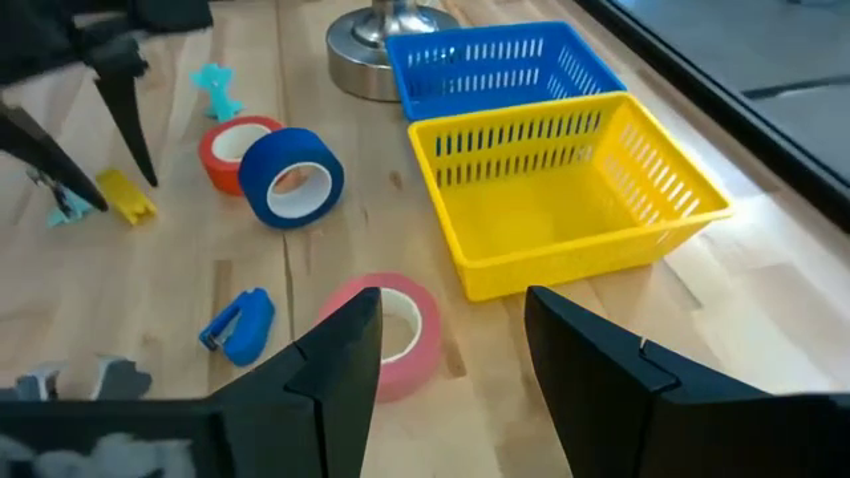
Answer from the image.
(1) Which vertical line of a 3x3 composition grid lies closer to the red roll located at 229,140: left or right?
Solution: left
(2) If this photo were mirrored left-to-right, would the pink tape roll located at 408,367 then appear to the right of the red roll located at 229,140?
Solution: no
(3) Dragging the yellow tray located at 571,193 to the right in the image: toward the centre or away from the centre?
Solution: away from the centre
